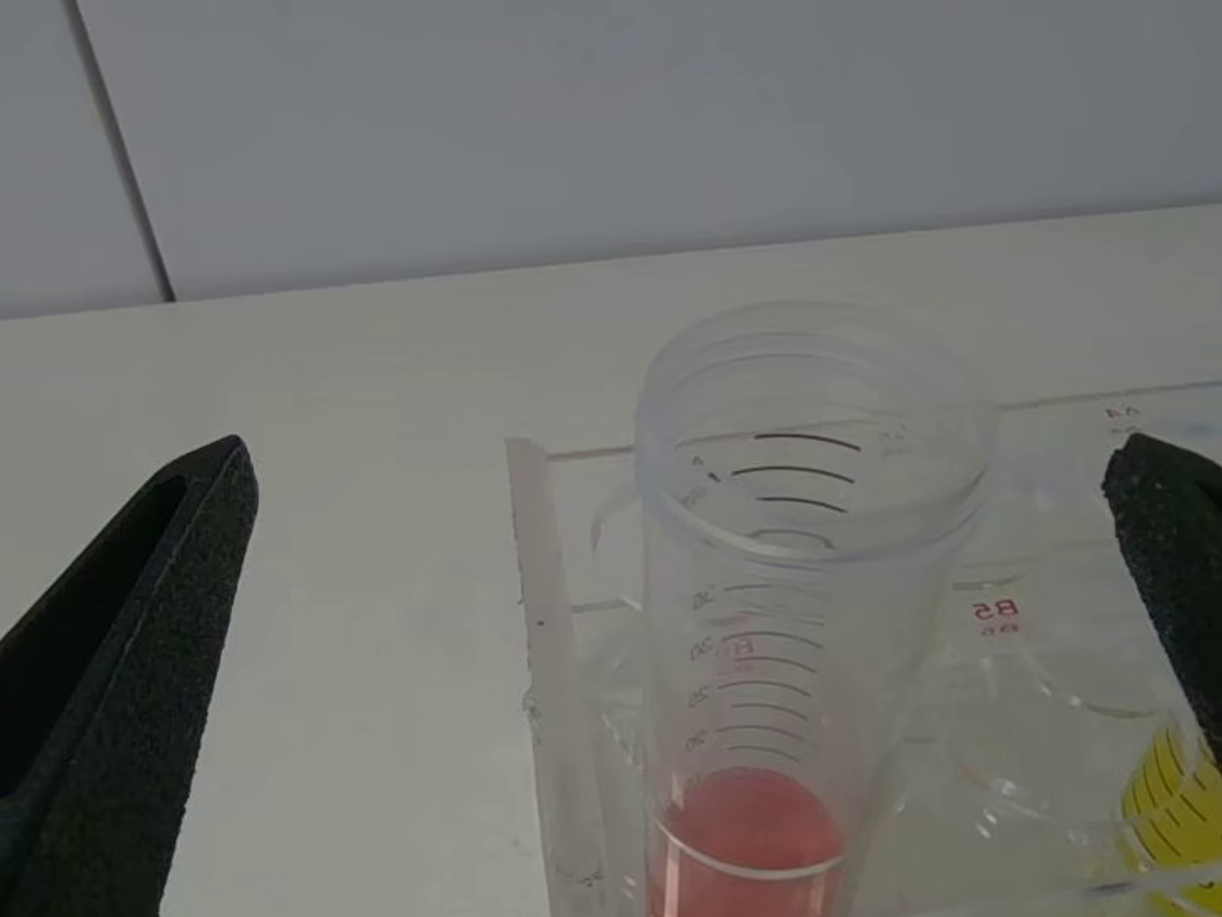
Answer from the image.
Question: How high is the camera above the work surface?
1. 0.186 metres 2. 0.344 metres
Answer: 1

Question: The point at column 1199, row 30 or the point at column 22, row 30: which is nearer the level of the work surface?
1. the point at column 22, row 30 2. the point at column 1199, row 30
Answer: 2

